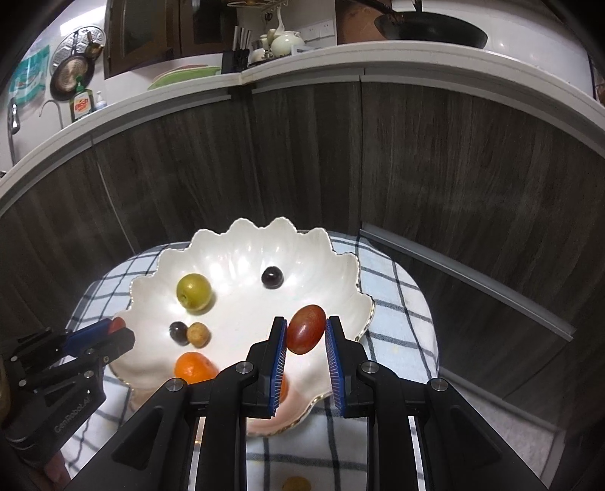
Looking at this photo, what's the depth of the spot at x=357, y=390? Reply in plain English.
Answer: 66 mm.
What is the depth value of the spot at x=141, y=389? Reply in plain English.
Answer: 152 mm.
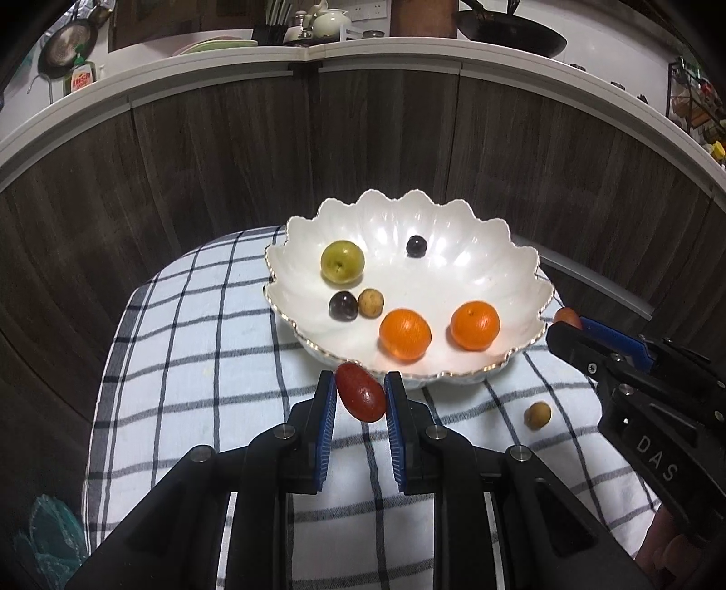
Looking at this photo, what's the depth of the spot at x=203, y=190? Reply in plain English.
Answer: 464 mm.
What is the depth value of the spot at x=407, y=382? Reply in plain English.
Answer: 168 mm.
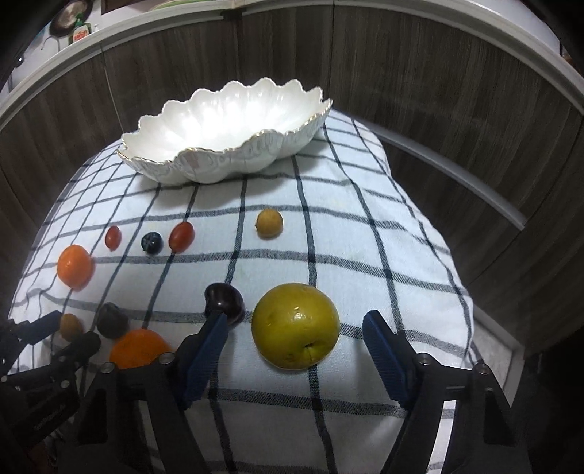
Looking at this photo, what's the depth of the spot at x=475, y=239? Reply in plain English.
Answer: 439 mm.
What is the depth value of the spot at x=282, y=324? Reply in plain English.
Answer: 101 mm.
